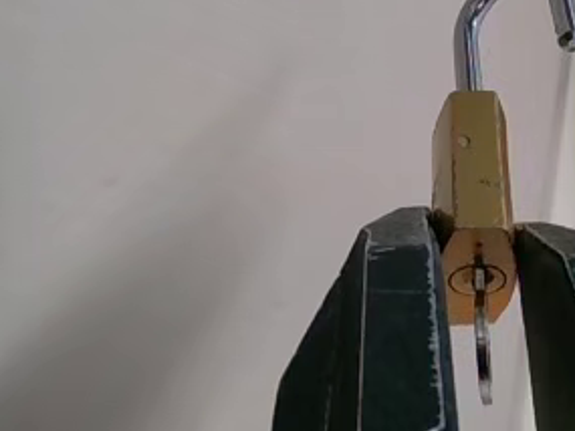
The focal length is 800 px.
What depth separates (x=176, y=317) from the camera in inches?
5.90

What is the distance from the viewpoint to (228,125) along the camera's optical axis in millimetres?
160

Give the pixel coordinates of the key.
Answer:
[481, 349]

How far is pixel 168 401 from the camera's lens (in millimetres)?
148

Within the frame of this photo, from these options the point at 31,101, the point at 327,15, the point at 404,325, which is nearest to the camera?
the point at 404,325

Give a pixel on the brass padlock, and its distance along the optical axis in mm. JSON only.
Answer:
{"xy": [473, 152], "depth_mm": 107}

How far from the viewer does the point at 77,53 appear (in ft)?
0.446

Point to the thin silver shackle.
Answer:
(469, 49)

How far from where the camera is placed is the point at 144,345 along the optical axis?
5.69 inches

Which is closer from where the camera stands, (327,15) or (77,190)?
(77,190)

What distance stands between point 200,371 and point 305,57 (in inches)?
2.81

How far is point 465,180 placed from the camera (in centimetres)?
10.4

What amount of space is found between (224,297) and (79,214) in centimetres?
3.5

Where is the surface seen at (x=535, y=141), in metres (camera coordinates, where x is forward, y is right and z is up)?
(0.272, 0.088, 0.026)

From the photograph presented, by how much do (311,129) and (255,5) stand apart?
0.030 meters

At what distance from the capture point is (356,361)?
6.8 cm

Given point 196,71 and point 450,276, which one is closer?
point 450,276

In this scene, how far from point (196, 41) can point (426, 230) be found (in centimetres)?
7.7

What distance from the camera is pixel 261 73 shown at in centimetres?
16.7

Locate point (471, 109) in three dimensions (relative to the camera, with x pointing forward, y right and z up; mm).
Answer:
(112, 26, 15)
